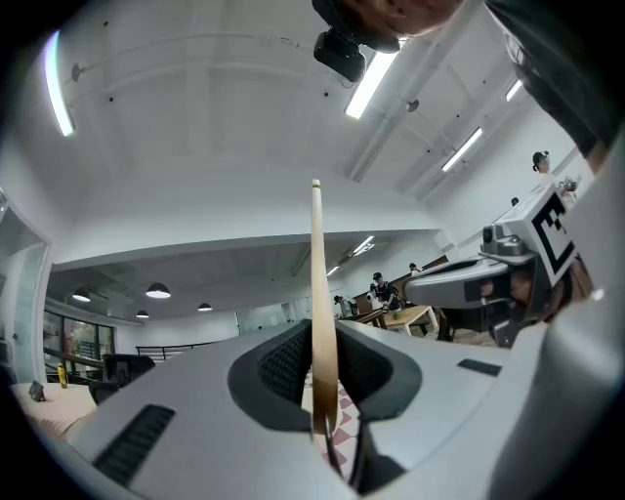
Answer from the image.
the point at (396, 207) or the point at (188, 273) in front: the point at (396, 207)
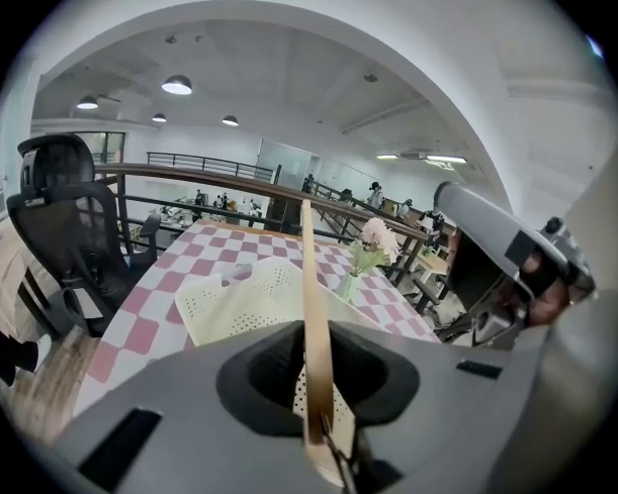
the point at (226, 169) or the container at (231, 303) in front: the container at (231, 303)
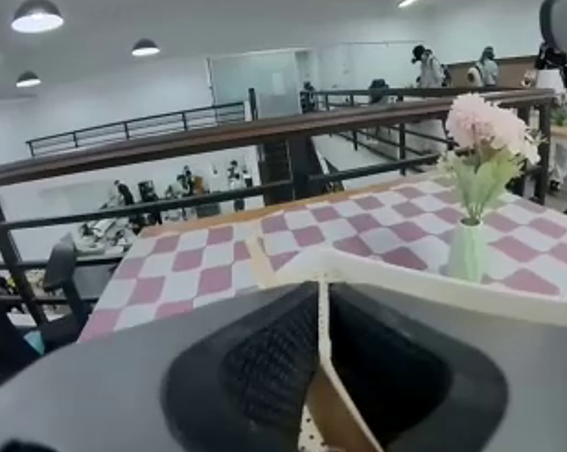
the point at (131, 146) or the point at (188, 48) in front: the point at (131, 146)
